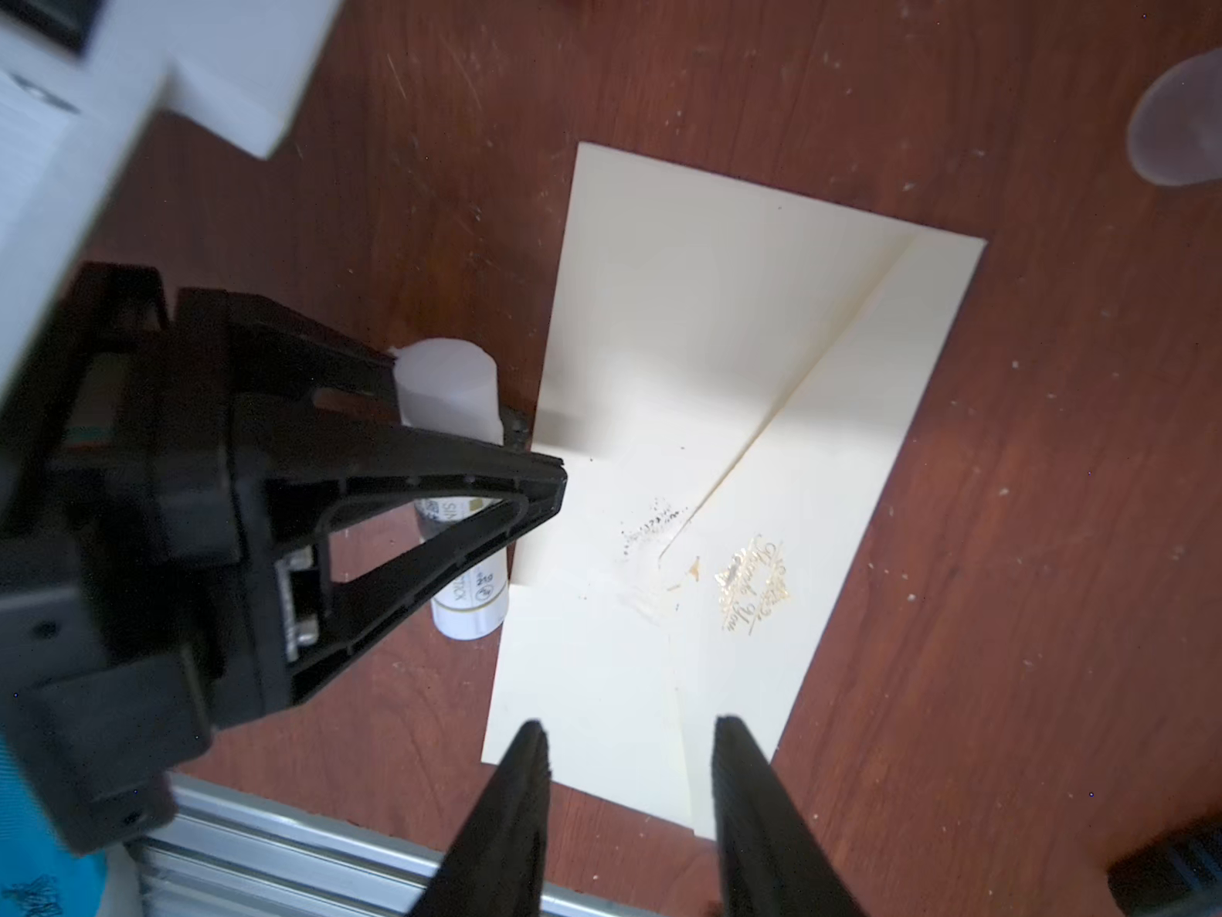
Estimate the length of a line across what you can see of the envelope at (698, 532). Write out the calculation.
Real span ≈ 22.2 cm
Opposite edges: (630, 809), (782, 192)
Apparent span = √((782 - 630)² + (809 - 192)²) = 635 px
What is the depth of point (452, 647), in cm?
20.5
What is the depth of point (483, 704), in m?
0.211
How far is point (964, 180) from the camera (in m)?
0.134
